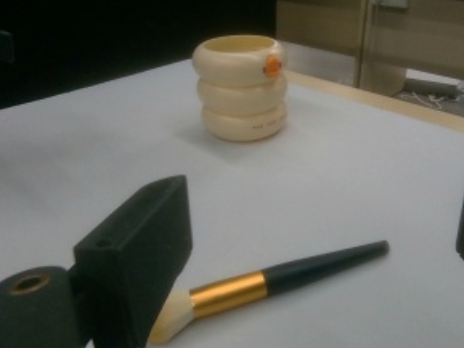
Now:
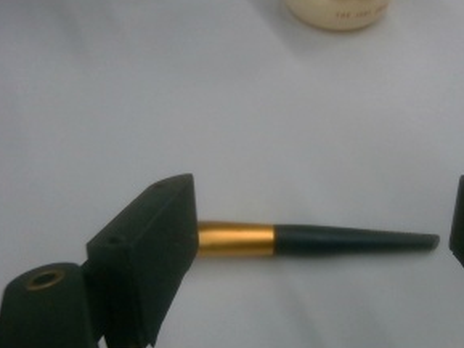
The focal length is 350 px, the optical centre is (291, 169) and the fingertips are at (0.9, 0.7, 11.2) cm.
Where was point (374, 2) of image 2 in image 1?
[277, 114]
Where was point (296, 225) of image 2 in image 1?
[279, 264]
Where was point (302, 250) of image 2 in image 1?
[290, 283]
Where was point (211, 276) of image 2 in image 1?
[220, 332]
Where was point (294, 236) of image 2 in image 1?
[281, 273]
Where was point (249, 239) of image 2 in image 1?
[245, 286]
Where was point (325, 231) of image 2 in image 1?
[304, 262]
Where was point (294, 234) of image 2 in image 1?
[280, 272]
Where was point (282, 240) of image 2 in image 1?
[271, 279]
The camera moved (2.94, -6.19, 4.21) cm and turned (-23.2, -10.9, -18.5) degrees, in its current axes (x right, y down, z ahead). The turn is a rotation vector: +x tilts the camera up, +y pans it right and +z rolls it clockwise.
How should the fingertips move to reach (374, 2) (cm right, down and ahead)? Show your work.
In image 1: (277, 114)
Lens distortion: small
Without the rotation = (277, 114) rotated by (23.2, 10.9, 18.5) degrees = (395, -41)
Shift in y = -41 - 2 = -43 px
Pixels from centre = -41 - 169 = -210 px
Depth = (focal length × move down - pixels from centre × move ahead) / shift = (350 × (-6.19) - (-210) × 4.21) / (-43) = (-2166.5 - (-884.1)) / (-43) = -1282.4 / (-43) = 29.8 cm
Right of the camera ≈ 7.2 cm
Down from the camera ≈ -14.4 cm
Offset = (right, down, depth) - fingertips = (7.2, -14.4, 29.8) - (0.9, 0.7, 11.2) = (6.3, -15.1, 18.6) cm
Would closing now pinch that exact spot? no
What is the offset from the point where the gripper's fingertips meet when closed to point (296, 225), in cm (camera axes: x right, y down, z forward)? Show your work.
In image 1: (279, 264)
Lens distortion: small
Without the rotation = (279, 264) rotated by (23.2, 10.9, 18.5) degrees = (339, 124)
Shift in y = 124 - 225 = -101 px
Pixels from centre = 124 - 169 = -45 px
Depth = (focal length × move down - pixels from centre × move ahead) / shift = (350 × (-6.19) - (-45) × 4.21) / (-101) = (-2166.5 - (-189.45)) / (-101) = -1977.05 / (-101) = 19.6 cm
Right of the camera = (x - centre x) × depth / focal length = (296 - 291) × 19.6 / 350 = 0.3 cm
Down from the camera = (y - centre y) × depth / focal length = (225 - 169) × 19.6 / 350 = 3.1 cm
Offset = (right, down, depth) - fingertips = (0.3, 3.1, 19.6) - (0.9, 0.7, 11.2) = (-0.6, 2.4, 8.4) cm
Would closing now pinch that exact spot? no
